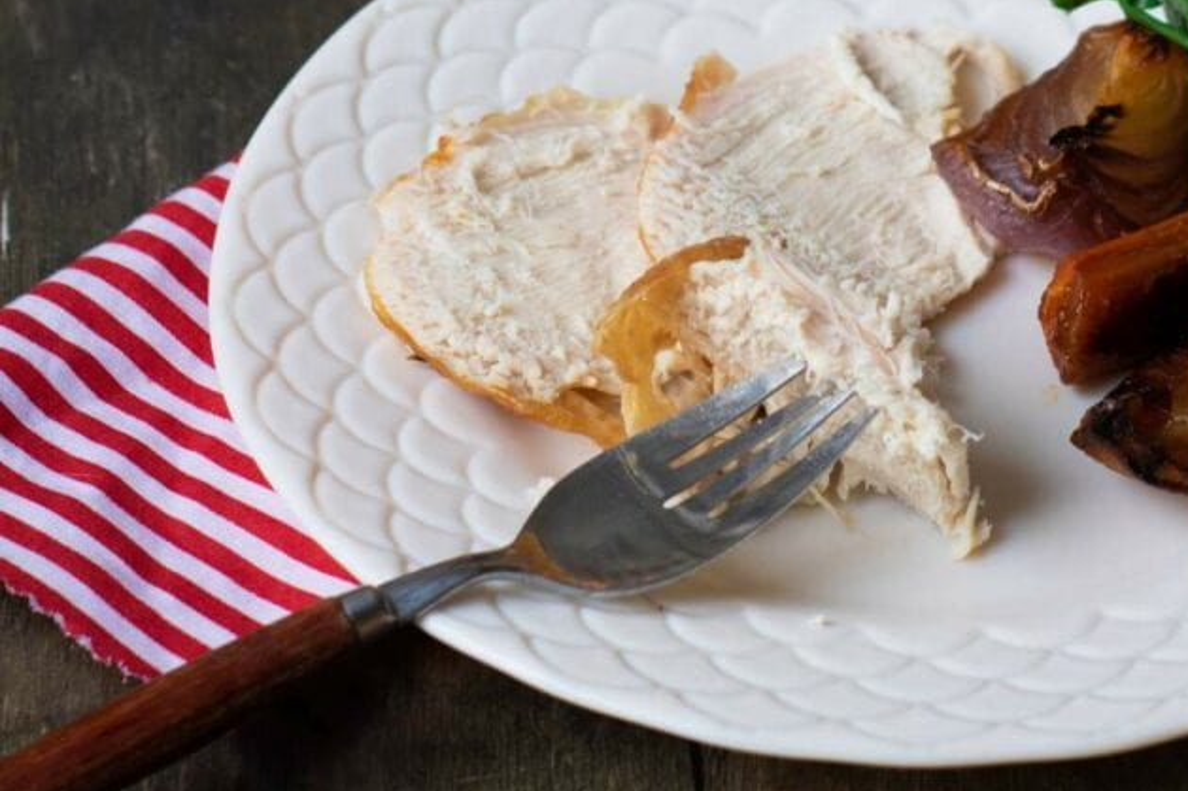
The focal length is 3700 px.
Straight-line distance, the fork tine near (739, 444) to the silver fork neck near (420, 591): 6 cm.
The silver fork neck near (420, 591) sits 62 cm from the camera.
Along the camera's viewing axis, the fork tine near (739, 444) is 64 cm out.
